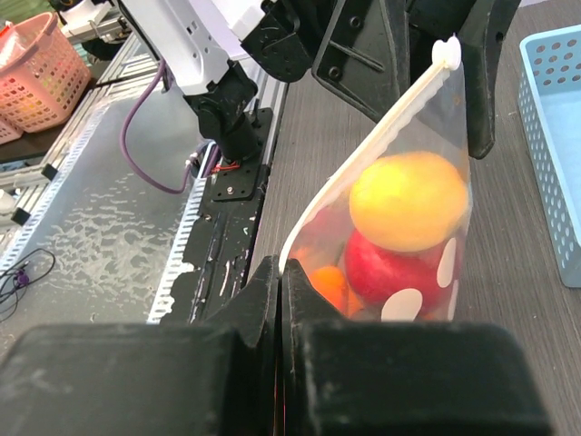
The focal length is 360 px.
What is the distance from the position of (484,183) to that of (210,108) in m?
0.35

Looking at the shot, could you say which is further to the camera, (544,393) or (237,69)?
(237,69)

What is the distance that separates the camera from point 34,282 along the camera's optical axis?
1.917 ft

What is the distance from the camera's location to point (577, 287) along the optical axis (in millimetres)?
321

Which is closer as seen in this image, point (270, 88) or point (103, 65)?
point (270, 88)

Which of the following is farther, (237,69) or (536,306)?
(237,69)

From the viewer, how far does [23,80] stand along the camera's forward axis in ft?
2.72

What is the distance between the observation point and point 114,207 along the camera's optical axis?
0.62 meters

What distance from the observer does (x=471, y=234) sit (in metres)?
0.39

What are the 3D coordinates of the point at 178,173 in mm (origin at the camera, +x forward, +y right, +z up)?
(622, -187, 86)

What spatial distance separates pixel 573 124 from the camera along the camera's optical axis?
0.42m

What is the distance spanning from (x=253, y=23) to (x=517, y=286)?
1.158 feet

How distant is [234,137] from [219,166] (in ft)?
0.25

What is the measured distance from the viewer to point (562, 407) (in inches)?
11.19

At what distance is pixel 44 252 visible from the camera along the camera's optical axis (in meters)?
0.62

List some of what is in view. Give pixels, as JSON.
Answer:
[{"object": "zip-top bag", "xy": [436, 119]}, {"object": "fake food", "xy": [408, 200]}, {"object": "white slider", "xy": [445, 53]}]

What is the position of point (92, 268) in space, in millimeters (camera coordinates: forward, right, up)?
(556, -304, -73)

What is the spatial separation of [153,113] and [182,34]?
40.5 cm
